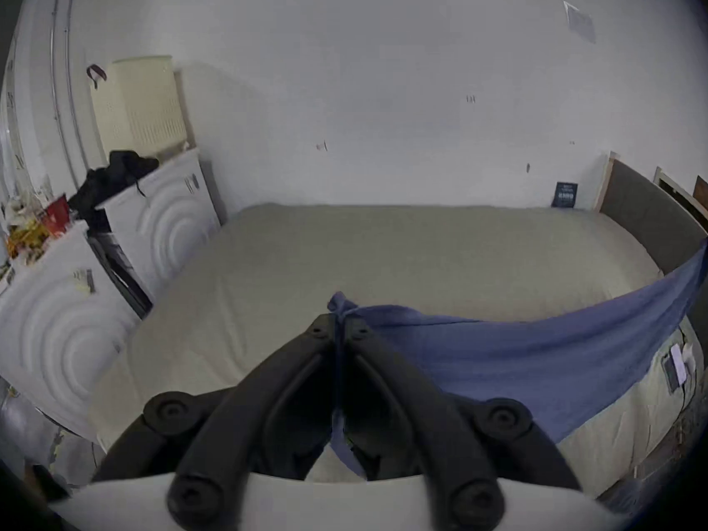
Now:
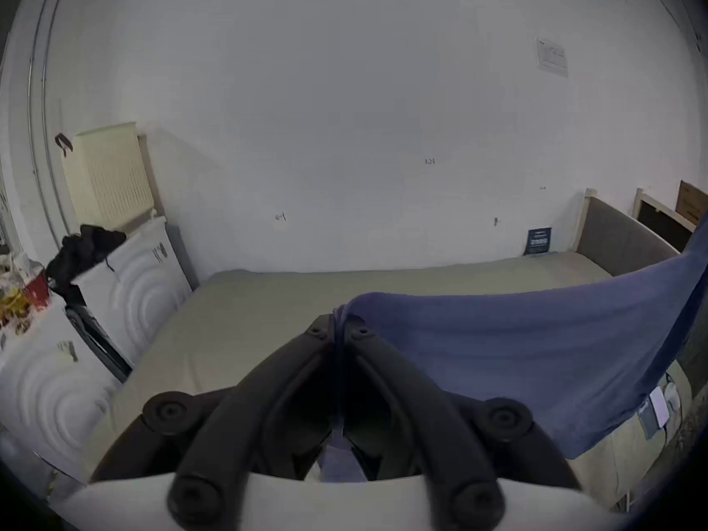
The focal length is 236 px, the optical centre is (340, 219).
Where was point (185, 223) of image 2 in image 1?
[219, 154]
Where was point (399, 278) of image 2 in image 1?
[437, 212]
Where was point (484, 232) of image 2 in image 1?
[516, 177]
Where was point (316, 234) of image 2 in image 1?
[356, 164]
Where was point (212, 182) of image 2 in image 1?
[252, 112]
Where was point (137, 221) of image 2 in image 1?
[170, 151]
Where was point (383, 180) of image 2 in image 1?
[425, 113]
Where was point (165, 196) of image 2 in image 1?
[199, 130]
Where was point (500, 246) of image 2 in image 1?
[531, 193]
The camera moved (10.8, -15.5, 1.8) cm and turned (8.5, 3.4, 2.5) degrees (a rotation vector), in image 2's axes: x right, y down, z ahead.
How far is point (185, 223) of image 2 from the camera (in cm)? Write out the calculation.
Same point in image 1: (219, 154)
Lens distortion: too large to triangulate
Depth by eye: about 108.6 cm
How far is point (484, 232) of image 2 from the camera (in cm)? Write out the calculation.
Same point in image 1: (516, 177)
Lens distortion: too large to triangulate
Depth by eye: about 95.3 cm
